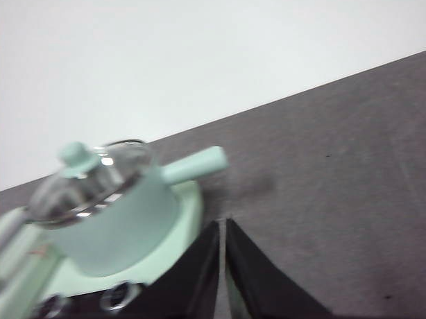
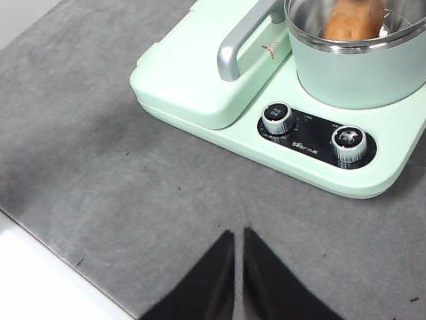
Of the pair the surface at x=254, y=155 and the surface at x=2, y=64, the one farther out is the surface at x=2, y=64.
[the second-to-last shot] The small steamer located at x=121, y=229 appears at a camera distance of 34.1 cm.
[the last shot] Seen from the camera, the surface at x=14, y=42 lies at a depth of 86.4 cm.
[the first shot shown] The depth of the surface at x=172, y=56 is 71.3 cm.
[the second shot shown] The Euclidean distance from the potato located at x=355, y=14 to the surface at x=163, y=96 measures 23.6 cm.
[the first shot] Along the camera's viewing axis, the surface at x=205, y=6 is 65.8 cm out.
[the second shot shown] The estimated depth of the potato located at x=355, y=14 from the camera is 39.2 cm.
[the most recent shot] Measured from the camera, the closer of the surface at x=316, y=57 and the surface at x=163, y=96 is the surface at x=316, y=57.
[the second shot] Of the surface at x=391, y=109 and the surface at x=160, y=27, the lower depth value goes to the surface at x=391, y=109.
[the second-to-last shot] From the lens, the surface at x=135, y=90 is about 75.9 cm away.
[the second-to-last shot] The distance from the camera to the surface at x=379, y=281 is 29.3 cm.
